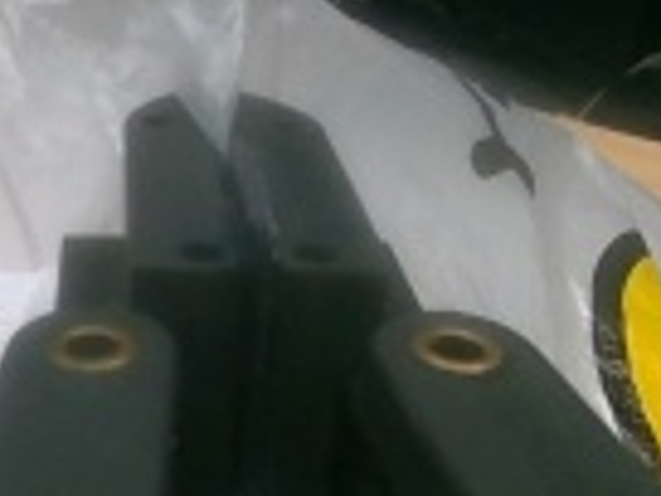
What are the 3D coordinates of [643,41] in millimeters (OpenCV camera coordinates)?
(494, -336, 1796)

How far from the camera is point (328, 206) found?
0.287 ft

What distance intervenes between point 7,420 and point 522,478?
30 mm

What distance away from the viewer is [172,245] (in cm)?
8.2

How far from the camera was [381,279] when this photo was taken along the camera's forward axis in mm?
80

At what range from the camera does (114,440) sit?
0.06m

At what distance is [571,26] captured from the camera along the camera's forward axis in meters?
1.87

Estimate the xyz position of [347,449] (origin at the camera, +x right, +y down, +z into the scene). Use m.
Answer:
(0.001, 0.015, 0.080)

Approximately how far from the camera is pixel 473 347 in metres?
0.08

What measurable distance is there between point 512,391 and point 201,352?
0.076ft

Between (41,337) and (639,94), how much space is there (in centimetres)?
183.8

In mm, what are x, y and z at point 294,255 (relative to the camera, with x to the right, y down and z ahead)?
(-3, 0, 80)

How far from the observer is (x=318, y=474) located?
0.272 ft

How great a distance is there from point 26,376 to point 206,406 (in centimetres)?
1.8

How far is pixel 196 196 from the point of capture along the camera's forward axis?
0.09 meters

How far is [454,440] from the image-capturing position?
0.216 ft

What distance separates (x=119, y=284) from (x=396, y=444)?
1.02 inches
